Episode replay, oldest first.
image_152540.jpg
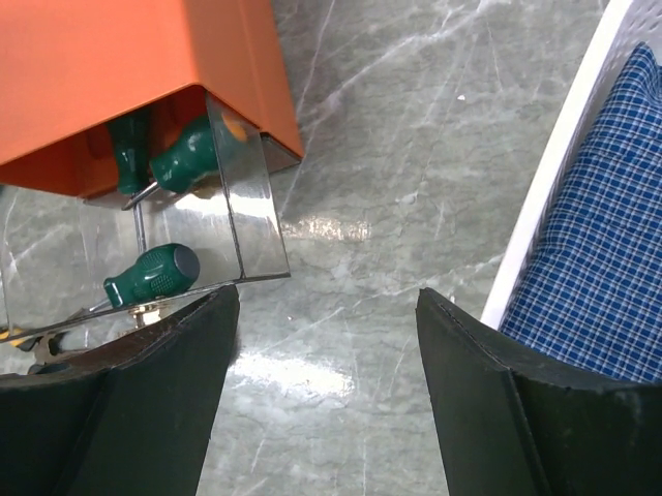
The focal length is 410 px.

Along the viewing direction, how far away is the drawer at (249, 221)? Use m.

0.218

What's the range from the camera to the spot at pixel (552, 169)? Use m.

0.205

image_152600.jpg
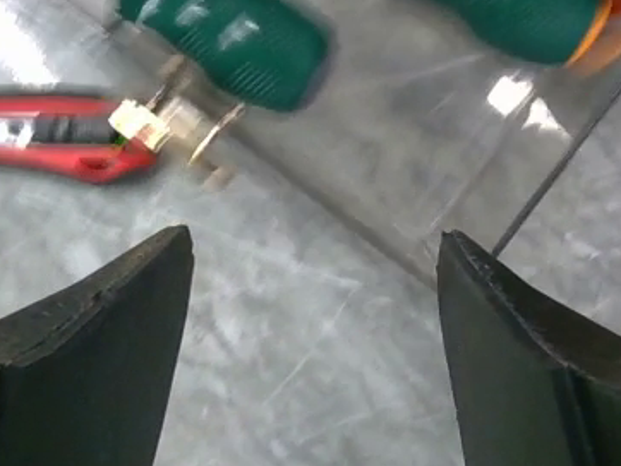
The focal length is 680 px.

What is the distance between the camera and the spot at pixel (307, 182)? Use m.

0.290

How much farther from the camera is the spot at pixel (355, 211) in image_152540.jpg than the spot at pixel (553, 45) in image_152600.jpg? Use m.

0.151

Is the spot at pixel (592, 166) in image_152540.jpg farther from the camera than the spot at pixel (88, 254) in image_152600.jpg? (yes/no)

no

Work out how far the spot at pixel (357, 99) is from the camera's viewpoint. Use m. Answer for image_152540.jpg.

0.329

